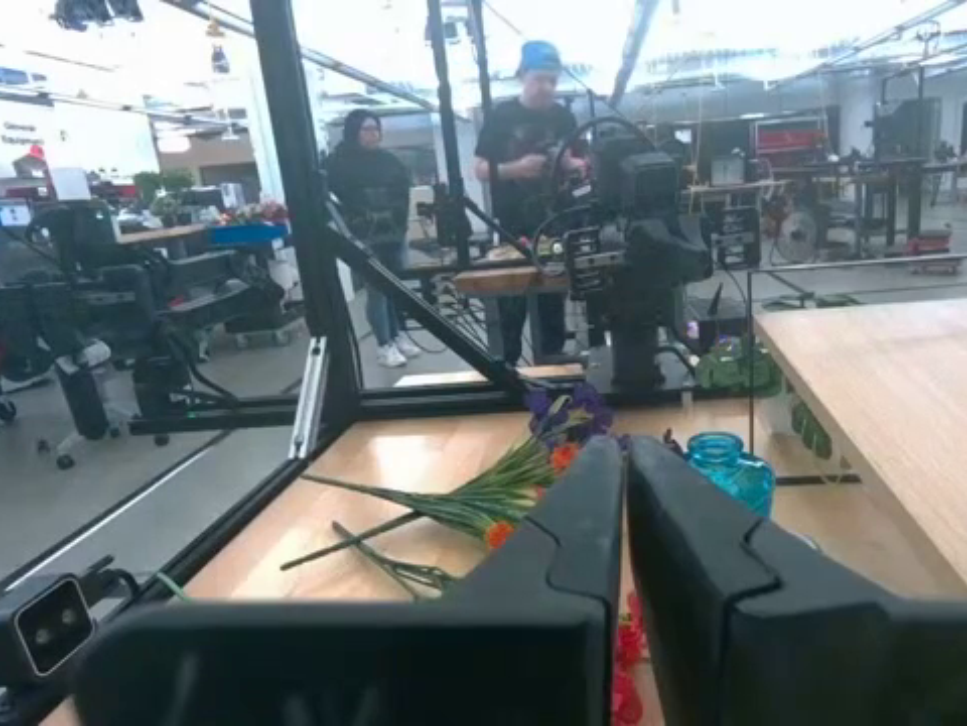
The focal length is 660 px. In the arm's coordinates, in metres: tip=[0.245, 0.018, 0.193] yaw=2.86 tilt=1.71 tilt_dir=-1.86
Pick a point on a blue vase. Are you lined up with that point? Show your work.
Blue vase: pixel (742, 474)
Spot straight below the gripper: below the image
Error right in the image ~ 0.078 m
Error up in the image ~ 0.255 m
Image right, in the arm's axes = (cos(yaw), sin(yaw)) = (cos(2.86), sin(2.86)) = (-0.961, 0.278)
Image up, in the arm's axes = (-sin(yaw), cos(yaw)) = (-0.278, -0.961)
Move = error right * image right + error up * image up = 0.078 * (-0.961, 0.278) + 0.255 * (-0.278, -0.961) = (-0.146, -0.223) m
Goal = tip + move = (0.245, 0.018) + (-0.146, -0.223) = (0.099, -0.205) m
Distance to move = sqrt((-0.146)**2 + (-0.223)**2) = 0.267 m
Lined up (within 0.02 m)? 0.267 >= 0.02, so no
